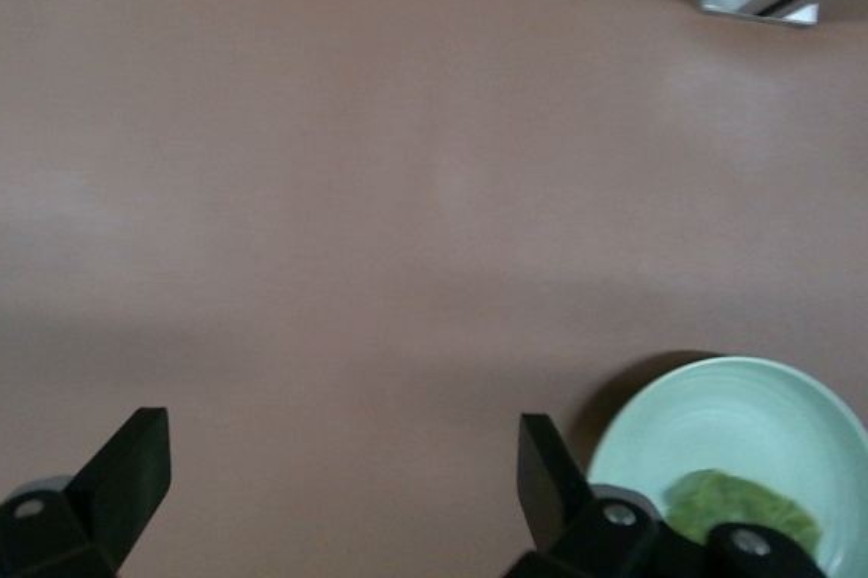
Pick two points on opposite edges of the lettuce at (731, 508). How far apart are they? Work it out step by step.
True size ~ 9.6 cm
Opposite edges: (668, 502), (813, 516)
Size in the image = sqrt((813 - 668)**2 + (516 - 502)**2) = 146 px
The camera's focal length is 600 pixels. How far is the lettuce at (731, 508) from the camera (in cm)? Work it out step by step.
Distance from the camera = focal length * true size / size in the image = 600 * 9.6 / 146 = 39.5 cm
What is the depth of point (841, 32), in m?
0.42
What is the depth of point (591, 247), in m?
0.40
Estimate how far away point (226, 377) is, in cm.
37.9
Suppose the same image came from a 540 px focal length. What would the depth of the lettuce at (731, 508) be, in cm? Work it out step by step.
Distance from the camera = focal length * true size / size in the image = 540 * 9.6 / 146 = 35.5 cm
